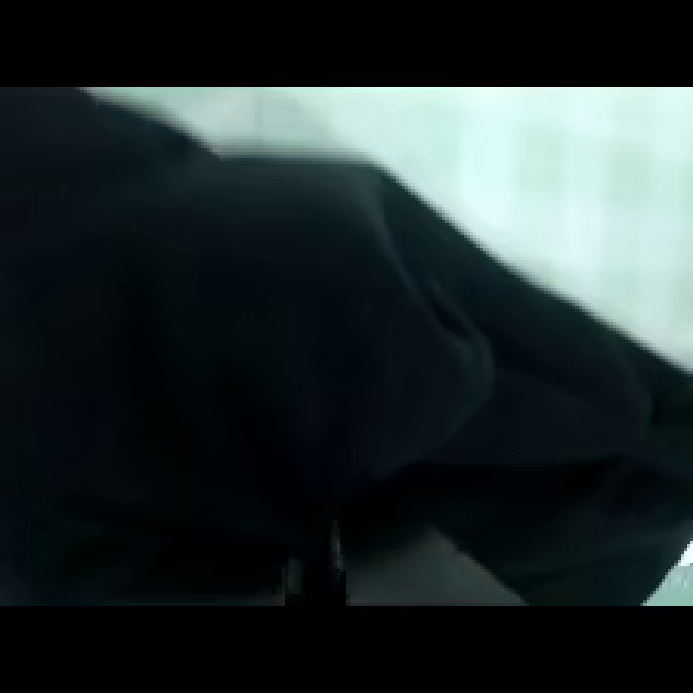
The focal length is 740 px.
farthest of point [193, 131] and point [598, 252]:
point [598, 252]
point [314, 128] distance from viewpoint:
322 mm
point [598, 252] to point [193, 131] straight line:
259 mm
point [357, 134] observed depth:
335 mm
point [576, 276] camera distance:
429 mm
